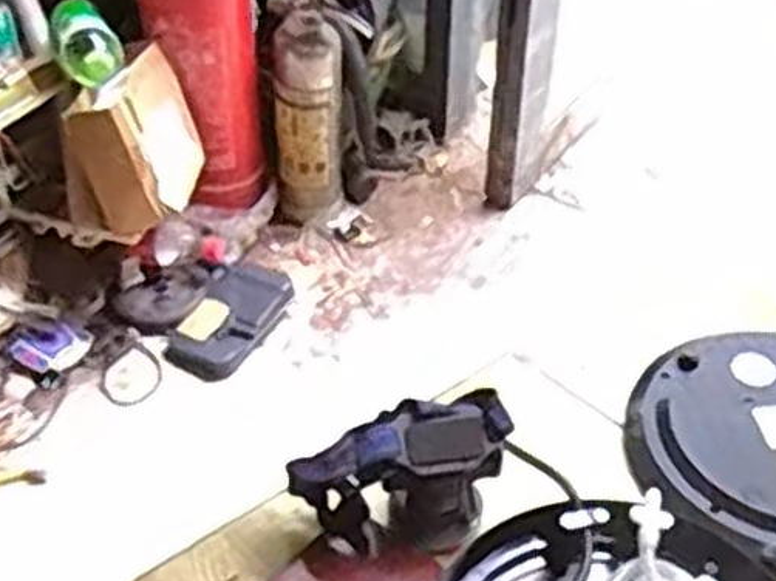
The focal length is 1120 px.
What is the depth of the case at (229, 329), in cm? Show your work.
Endpoints: (267, 268), (195, 377)
True span ≈ 16.8 cm
Span in the image = √((267 - 195)² + (377 - 268)²) = 131 px
Depth = focal length · true span / span in the image = 1120 · 16.8 / 131 = 143.6 cm
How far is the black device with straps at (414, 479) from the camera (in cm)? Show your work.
Endpoints: (286, 471), (500, 471)
True span ≈ 12.5 cm
Span in the image = 500 - 286 = 214 px
Depth = focal length · true span / span in the image = 1120 · 12.5 / 214 = 65.4 cm
